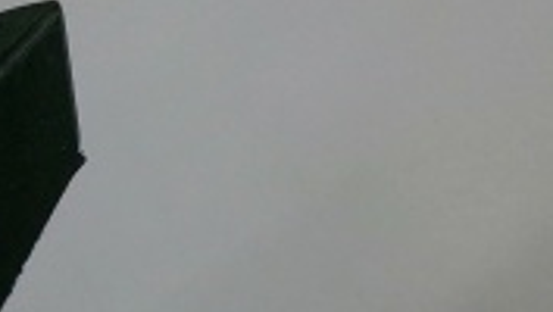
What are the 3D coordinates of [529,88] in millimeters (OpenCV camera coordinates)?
(90, -24, 236)

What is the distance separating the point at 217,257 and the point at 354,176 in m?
0.052

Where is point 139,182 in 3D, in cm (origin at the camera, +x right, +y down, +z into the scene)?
(-4.9, 0.9, 24.6)

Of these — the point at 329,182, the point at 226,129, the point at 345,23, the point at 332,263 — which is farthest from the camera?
the point at 345,23

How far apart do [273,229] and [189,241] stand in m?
0.028

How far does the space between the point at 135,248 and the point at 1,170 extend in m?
0.146

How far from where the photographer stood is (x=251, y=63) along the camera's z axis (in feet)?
0.914

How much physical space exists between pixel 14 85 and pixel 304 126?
16.8cm

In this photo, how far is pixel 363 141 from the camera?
236mm

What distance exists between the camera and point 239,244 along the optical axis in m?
0.218

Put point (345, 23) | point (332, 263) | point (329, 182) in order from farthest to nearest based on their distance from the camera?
point (345, 23) → point (329, 182) → point (332, 263)

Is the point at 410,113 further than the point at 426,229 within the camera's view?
Yes

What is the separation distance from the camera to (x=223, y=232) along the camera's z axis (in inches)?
8.78

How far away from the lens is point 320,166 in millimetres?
233

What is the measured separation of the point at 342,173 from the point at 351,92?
40 millimetres

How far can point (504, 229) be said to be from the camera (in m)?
0.201

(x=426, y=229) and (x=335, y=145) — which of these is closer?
(x=426, y=229)

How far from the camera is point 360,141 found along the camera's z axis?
0.236m

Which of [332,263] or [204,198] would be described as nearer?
[332,263]

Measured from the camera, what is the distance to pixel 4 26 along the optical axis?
9.4 cm

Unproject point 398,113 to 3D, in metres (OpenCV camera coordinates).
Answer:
(0.044, -0.015, 0.242)

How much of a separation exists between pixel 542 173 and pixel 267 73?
0.370 ft

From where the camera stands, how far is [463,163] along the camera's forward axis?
0.221 meters
